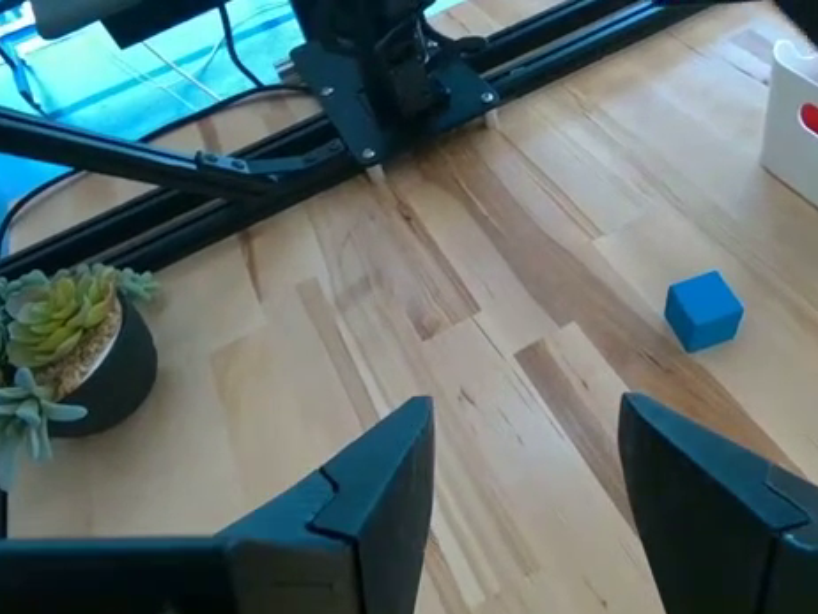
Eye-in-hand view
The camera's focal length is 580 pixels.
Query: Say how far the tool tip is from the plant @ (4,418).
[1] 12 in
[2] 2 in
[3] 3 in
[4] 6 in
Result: 1
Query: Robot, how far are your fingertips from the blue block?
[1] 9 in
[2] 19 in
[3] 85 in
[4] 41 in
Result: 1
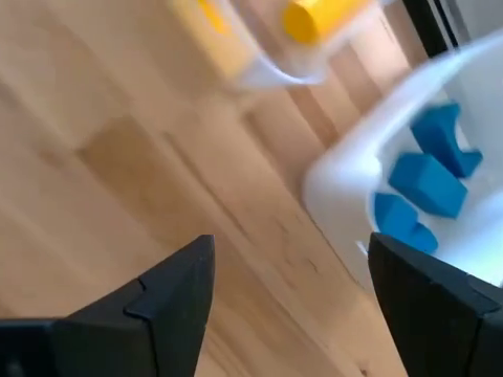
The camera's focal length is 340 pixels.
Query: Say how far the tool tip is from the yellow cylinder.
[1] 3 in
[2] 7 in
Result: 2
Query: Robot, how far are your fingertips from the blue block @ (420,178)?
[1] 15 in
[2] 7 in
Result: 2
